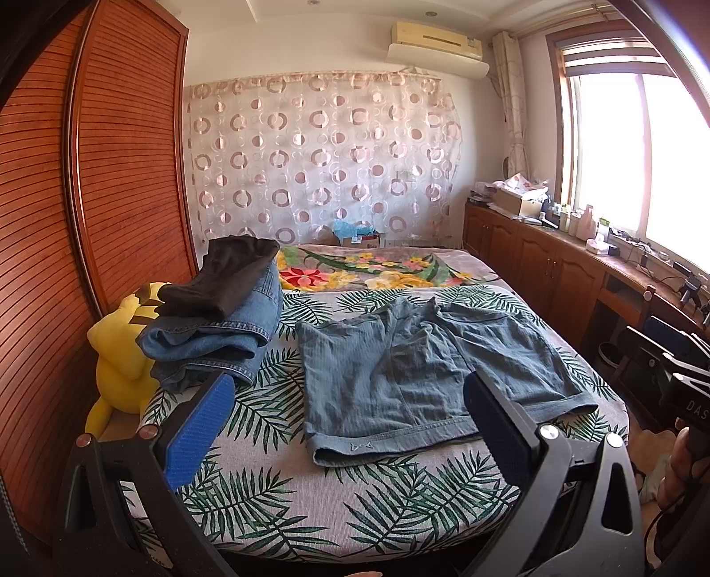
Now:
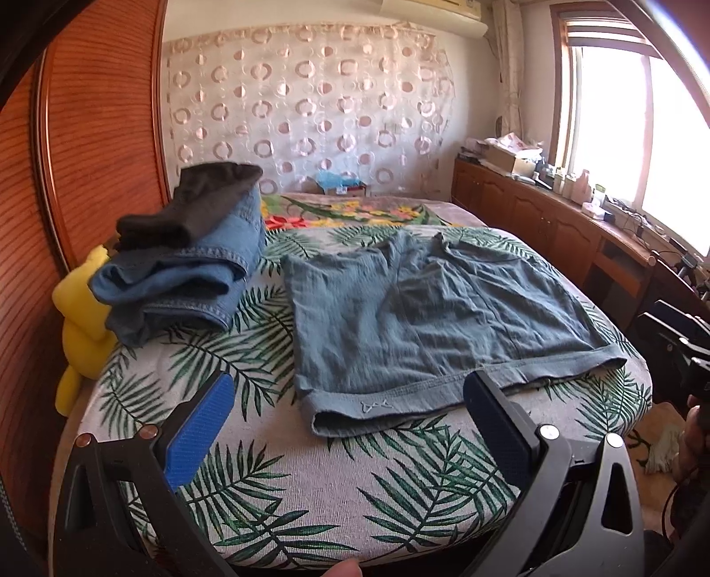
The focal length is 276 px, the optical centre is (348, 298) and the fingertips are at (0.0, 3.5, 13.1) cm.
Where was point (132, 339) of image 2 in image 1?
[174, 387]
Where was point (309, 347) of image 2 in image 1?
[315, 402]
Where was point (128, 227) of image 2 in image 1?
[170, 299]
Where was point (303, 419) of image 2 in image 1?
[308, 454]
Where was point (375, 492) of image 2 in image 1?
[356, 506]
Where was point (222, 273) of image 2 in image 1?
[249, 342]
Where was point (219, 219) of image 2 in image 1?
[245, 297]
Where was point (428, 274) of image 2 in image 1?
[416, 341]
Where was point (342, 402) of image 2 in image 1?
[337, 442]
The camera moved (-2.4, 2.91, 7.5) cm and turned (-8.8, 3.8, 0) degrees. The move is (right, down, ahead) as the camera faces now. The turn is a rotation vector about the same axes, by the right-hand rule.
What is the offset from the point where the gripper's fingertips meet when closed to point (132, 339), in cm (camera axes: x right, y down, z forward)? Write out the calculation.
In image 1: (174, 387)
Lens distortion: too large to triangulate
Depth ≈ 22.0 cm
Right of the camera ≈ -22.6 cm
Down from the camera ≈ 4.3 cm
Offset = (right, down, depth) − fingertips = (-22.6, 4.3, 22.0) − (0.0, 3.5, 13.1) = (-22.6, 0.8, 8.9) cm
Would closing now pinch that exact spot? no
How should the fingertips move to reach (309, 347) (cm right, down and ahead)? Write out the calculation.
In image 1: (315, 402)
Lens distortion: too large to triangulate
Depth ≈ 23.4 cm
Right of the camera = (x − centre x) × depth ÷ focal length = (309 − 348) × 23.4 ÷ 276 = -3.3 cm
Down from the camera = (y − centre y) × depth ÷ focal length = (347 − 298) × 23.4 ÷ 276 = 4.2 cm
Offset = (right, down, depth) − fingertips = (-3.3, 4.2, 23.4) − (0.0, 3.5, 13.1) = (-3.3, 0.7, 10.3) cm
Would closing now pinch that exact spot? no
